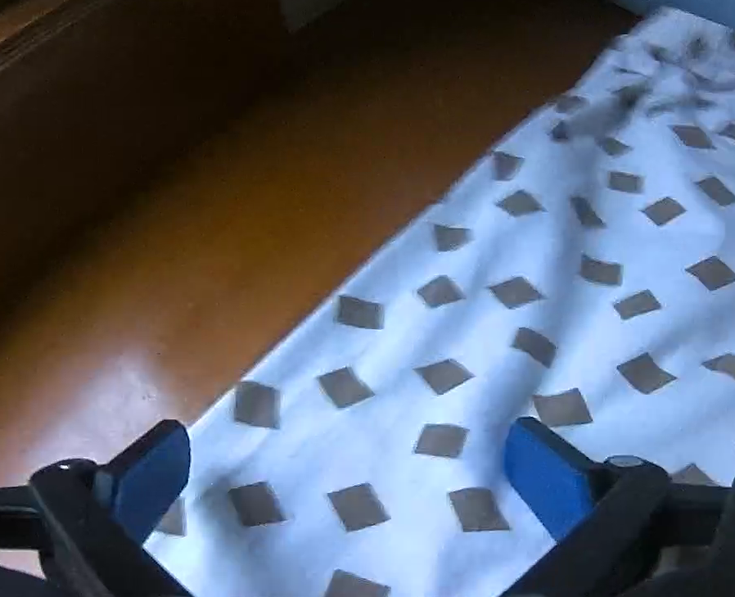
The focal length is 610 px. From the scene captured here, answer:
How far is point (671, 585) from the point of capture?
57mm

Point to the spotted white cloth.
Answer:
[620,317]

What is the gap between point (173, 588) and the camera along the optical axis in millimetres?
59

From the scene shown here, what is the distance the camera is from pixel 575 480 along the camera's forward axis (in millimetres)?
110

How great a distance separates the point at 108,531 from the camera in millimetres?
70

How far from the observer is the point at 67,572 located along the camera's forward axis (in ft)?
0.21

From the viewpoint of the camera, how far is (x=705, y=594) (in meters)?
0.05
